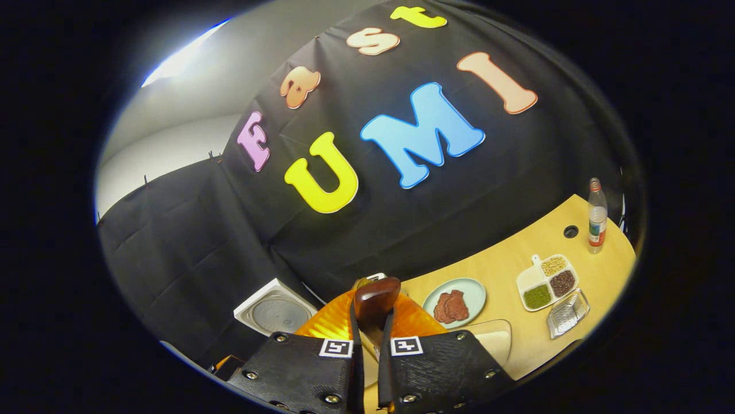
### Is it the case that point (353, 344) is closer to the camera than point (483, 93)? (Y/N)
Y

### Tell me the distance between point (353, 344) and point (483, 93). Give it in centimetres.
72.7cm

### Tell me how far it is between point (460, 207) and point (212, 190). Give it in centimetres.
127.8cm

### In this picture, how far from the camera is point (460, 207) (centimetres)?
58.6cm

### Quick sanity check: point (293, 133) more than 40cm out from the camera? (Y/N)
Y

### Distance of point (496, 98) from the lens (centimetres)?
39.0cm

